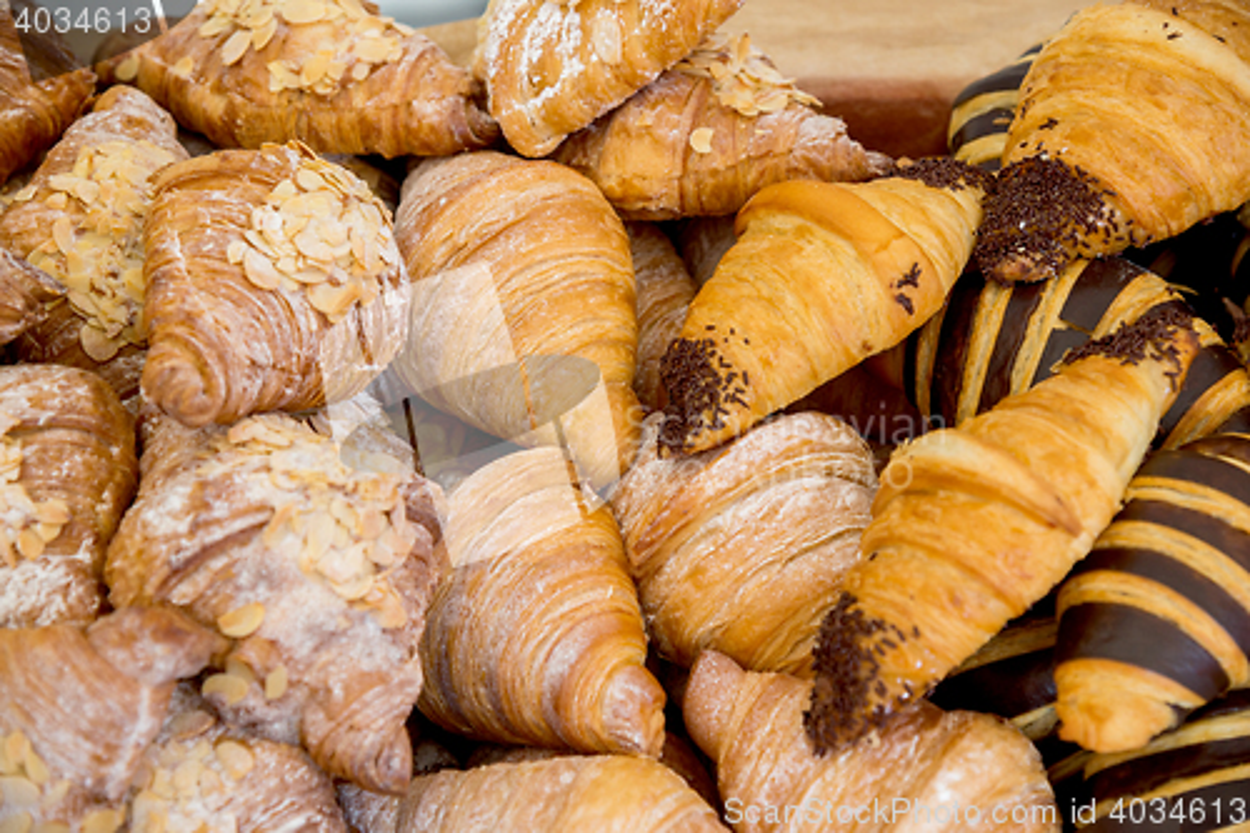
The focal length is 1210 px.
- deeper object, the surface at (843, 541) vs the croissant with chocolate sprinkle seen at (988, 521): the surface at (843, 541)
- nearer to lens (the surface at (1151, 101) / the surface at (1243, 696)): the surface at (1243, 696)
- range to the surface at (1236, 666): 29 centimetres
